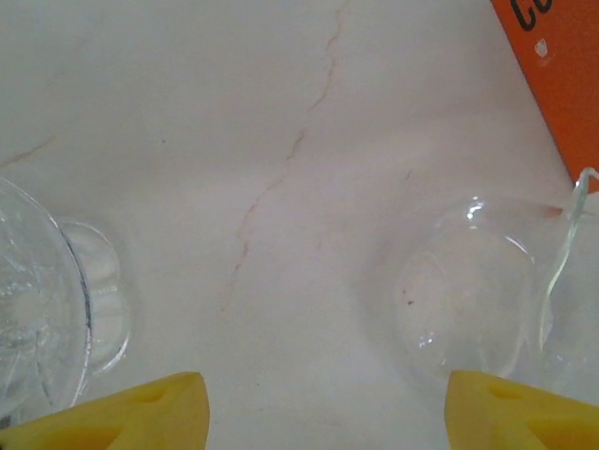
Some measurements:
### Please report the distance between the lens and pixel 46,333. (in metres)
0.21 m

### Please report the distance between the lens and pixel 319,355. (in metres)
0.23 m

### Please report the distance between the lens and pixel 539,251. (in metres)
0.25 m

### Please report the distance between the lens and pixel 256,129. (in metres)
0.23 m

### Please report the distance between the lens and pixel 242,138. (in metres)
0.23 m

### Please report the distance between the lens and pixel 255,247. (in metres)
0.23 m

